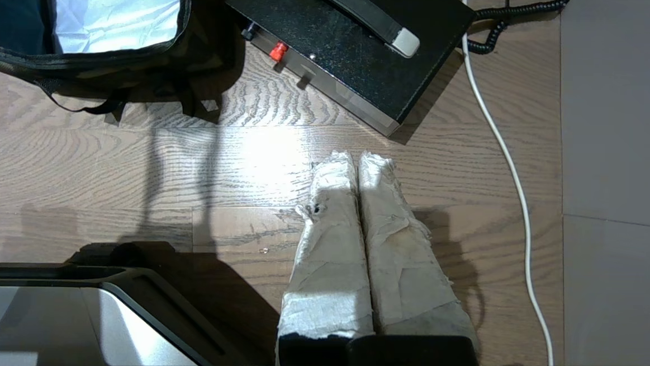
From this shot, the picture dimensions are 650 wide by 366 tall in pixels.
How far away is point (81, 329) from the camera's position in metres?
0.343

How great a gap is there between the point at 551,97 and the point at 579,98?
48 mm

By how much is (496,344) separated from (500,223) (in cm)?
20.1

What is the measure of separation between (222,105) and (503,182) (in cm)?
46.5

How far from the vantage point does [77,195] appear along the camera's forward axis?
59.6 centimetres

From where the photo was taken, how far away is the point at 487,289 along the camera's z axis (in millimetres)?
580

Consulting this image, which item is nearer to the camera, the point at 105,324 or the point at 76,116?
the point at 105,324

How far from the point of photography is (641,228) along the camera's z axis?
16.18 inches

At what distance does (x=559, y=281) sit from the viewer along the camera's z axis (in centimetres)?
57.6

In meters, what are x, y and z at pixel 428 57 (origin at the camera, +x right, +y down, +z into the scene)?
(0.123, -0.147, 0.427)

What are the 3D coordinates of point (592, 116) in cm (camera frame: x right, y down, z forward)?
(36.4, -9.1, 48.6)

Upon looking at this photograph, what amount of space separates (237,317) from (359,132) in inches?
14.29

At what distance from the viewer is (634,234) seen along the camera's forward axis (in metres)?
0.423

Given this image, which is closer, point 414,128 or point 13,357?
point 13,357

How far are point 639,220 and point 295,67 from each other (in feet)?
1.550

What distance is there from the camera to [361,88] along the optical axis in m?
0.433

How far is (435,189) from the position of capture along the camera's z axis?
0.573 m

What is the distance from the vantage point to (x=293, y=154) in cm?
58.1

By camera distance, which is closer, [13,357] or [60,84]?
[13,357]

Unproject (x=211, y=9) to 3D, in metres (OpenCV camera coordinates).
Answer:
(-0.150, -0.229, 0.478)

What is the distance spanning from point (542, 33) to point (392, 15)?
0.290m
